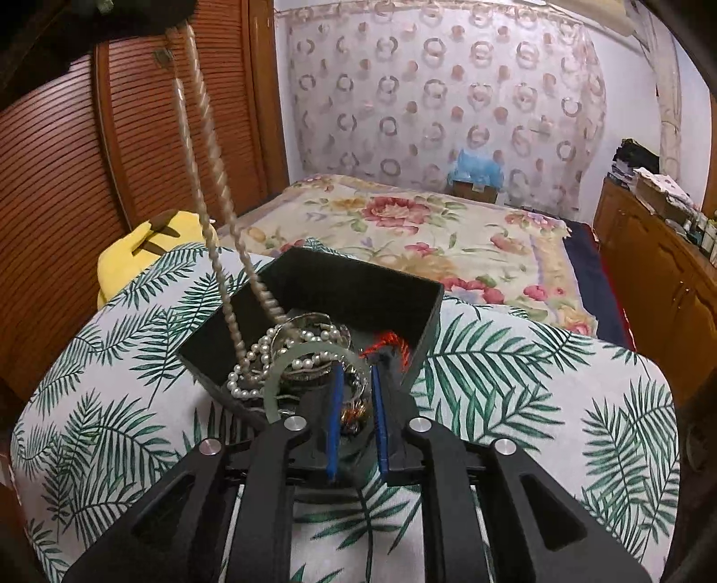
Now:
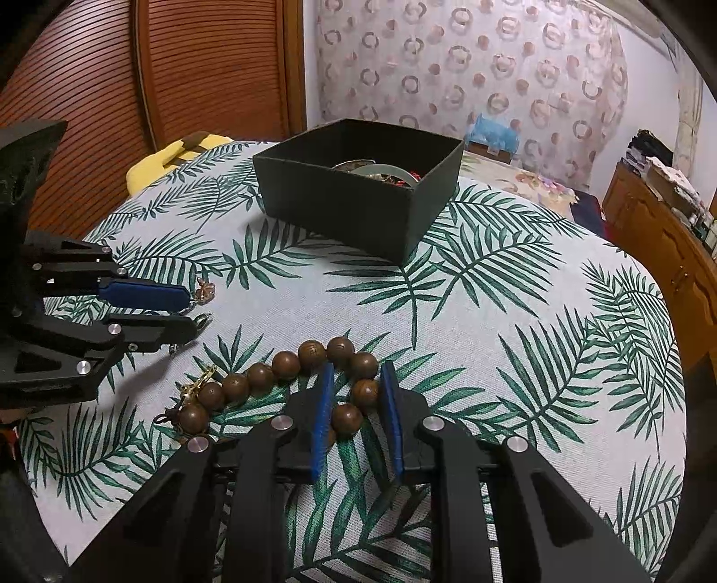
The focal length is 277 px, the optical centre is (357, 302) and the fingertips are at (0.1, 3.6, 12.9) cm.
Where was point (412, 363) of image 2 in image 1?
out of view
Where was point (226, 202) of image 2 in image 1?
[174, 362]
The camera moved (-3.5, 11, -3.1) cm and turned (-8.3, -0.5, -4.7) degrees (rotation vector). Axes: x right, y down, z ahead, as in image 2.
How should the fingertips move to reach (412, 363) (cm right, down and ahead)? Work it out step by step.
In image 1: out of view, so can't triangulate
Depth by eye ≈ 13.4 cm
Right of the camera ≈ 2.8 cm
Down from the camera ≈ 3.1 cm
Offset = (right, down, depth) - fingertips = (2.8, 3.1, 13.4) - (0.1, 3.6, 12.9) = (2.7, -0.5, 0.5) cm
Between the fingers? maybe
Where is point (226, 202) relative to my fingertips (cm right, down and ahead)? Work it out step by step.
In image 1: (174, 362)
Lens distortion: too large to triangulate
Depth by eye ≈ 24.2 cm
Right of the camera ≈ -13.1 cm
Down from the camera ≈ -10.1 cm
Offset = (right, down, depth) - fingertips = (-13.1, -10.1, 24.2) - (0.1, 3.6, 12.9) = (-13.2, -13.7, 11.3) cm
Between the fingers? no
